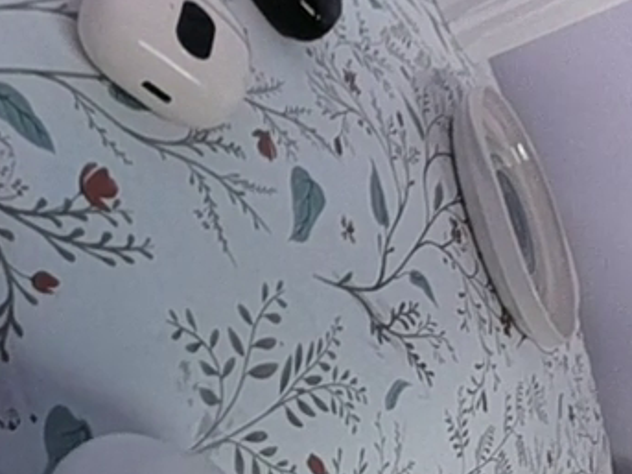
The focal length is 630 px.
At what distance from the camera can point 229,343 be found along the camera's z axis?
0.163 m

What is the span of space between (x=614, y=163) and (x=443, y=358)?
17.13 inches

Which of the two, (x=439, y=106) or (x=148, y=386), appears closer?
(x=148, y=386)

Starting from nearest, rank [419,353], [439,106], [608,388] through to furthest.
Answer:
[419,353], [439,106], [608,388]

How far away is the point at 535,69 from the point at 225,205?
54.8 cm

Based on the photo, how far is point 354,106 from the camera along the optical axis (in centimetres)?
28.3

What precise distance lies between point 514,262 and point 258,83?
0.651ft

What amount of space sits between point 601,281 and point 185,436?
0.593m

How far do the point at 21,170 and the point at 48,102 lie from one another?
0.070ft

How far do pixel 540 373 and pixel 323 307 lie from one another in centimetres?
27.1

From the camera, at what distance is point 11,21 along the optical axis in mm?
135

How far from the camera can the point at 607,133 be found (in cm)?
60.5

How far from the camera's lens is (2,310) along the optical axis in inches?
4.37

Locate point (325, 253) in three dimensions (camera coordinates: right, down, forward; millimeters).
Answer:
(3, 6, 219)

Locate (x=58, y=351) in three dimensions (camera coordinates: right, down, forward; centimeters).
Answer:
(-5.2, 2.3, 11.9)

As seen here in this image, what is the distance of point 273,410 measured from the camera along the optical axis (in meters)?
0.170

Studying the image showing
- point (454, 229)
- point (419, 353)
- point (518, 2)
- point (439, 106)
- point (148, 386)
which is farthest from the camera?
point (518, 2)

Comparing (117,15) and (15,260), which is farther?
(117,15)

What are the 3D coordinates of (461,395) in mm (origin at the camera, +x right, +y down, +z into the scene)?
(69, 72, 284)

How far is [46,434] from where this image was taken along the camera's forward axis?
0.361ft

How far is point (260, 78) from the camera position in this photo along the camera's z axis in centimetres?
22.2

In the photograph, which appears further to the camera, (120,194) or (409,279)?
(409,279)

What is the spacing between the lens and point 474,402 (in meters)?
0.295
